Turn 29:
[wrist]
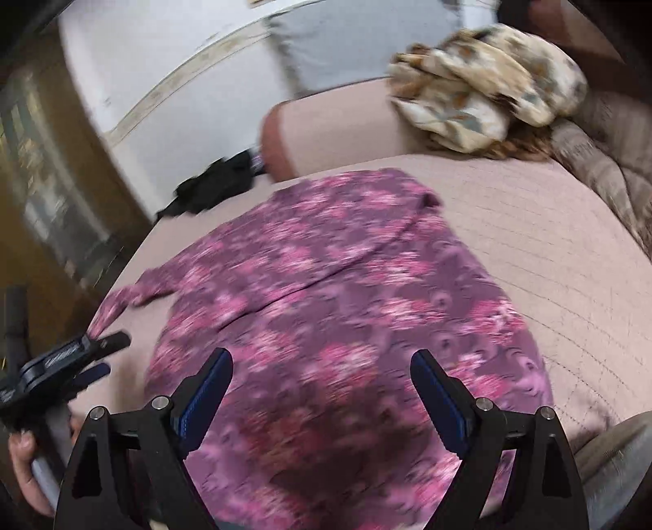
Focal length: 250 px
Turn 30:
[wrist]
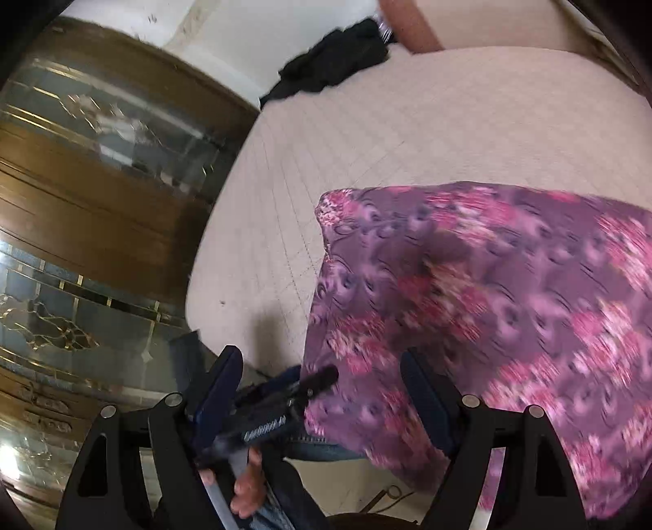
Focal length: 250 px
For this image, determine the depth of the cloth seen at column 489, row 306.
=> approx. 6.8 in
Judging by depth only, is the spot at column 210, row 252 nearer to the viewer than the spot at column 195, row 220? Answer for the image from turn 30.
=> yep
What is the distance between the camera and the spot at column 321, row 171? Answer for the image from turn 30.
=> approx. 15.0 in
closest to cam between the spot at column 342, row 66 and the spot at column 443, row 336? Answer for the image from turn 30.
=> the spot at column 443, row 336
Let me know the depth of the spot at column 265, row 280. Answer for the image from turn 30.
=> approx. 14.8 in
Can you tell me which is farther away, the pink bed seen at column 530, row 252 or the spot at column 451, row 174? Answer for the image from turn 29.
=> the spot at column 451, row 174
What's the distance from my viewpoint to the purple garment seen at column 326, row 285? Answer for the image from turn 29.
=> approx. 11.3 in
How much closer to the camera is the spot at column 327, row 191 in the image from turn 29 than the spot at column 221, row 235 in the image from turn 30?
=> 4.3 in
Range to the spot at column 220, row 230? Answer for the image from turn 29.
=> approx. 19.8 in
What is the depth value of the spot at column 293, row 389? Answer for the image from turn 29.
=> approx. 8.2 in
